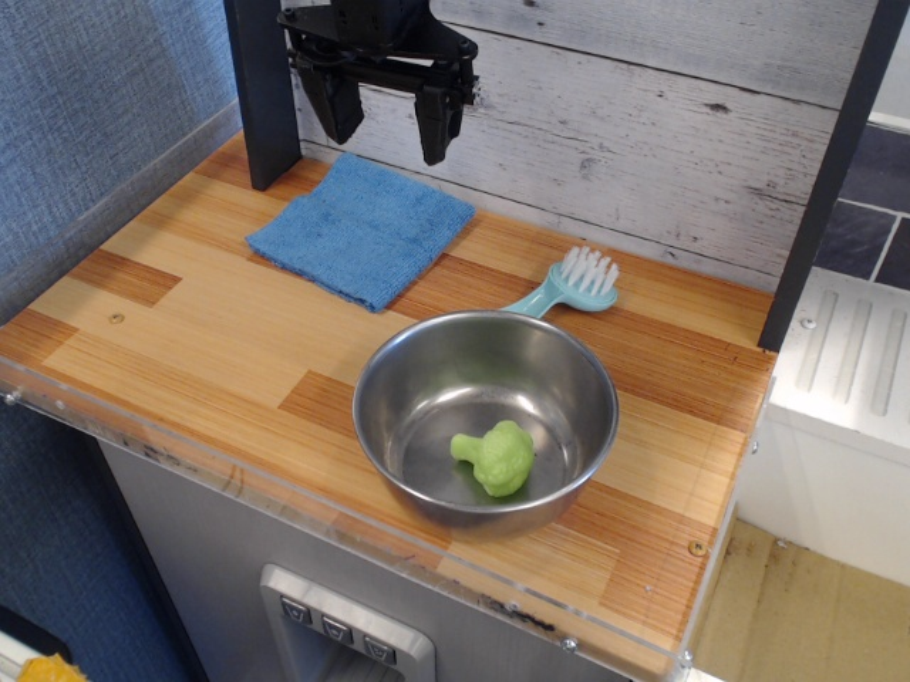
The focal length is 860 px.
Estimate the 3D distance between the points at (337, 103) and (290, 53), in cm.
3.3
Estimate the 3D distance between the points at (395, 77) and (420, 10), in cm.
3.3
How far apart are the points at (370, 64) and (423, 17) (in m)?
0.035
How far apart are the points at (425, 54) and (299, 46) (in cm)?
7.8
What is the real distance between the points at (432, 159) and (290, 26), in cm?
9.4
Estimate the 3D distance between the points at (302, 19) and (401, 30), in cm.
5.3
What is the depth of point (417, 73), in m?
0.415
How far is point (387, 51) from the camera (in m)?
0.399
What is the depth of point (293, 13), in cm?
42.4
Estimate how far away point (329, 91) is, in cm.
43.8
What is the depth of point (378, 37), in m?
0.393
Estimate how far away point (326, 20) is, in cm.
41.8
